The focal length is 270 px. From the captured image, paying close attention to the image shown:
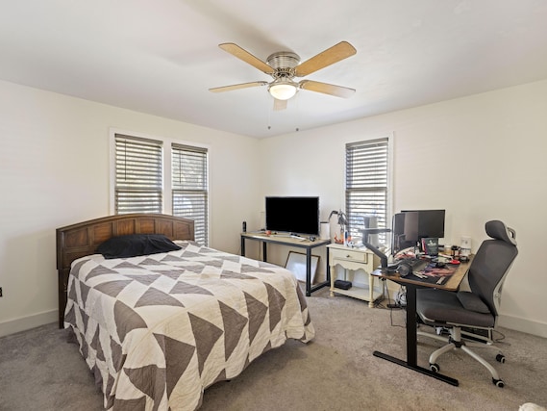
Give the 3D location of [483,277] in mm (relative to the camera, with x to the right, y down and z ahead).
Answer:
(1753, 604, 2283)

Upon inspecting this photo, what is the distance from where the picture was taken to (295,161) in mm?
4742

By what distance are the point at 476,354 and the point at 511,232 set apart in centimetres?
104

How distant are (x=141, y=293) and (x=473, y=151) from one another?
363cm

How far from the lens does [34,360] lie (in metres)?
2.30

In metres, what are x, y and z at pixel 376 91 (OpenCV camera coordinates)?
(1.12, -1.24, 2.97)

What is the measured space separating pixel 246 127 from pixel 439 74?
2.77 meters

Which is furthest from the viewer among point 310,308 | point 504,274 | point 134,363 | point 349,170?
point 349,170

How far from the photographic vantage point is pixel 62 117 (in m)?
3.08

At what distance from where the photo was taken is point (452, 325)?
214cm

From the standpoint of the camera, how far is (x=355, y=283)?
4.01 metres

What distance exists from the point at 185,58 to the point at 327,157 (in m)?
2.65

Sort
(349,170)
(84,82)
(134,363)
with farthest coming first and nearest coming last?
(349,170)
(84,82)
(134,363)

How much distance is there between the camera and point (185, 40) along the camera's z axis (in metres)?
2.03

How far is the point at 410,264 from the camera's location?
2.40 metres

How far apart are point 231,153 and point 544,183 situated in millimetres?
4139

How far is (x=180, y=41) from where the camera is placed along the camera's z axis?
204 cm

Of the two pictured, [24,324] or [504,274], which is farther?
[24,324]

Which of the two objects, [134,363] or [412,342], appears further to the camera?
[412,342]

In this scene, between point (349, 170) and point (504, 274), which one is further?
point (349, 170)

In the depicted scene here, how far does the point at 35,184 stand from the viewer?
2.91 metres

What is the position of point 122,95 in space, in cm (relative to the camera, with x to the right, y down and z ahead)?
(-173, -125, 308)

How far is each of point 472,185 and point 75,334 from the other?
14.7 feet
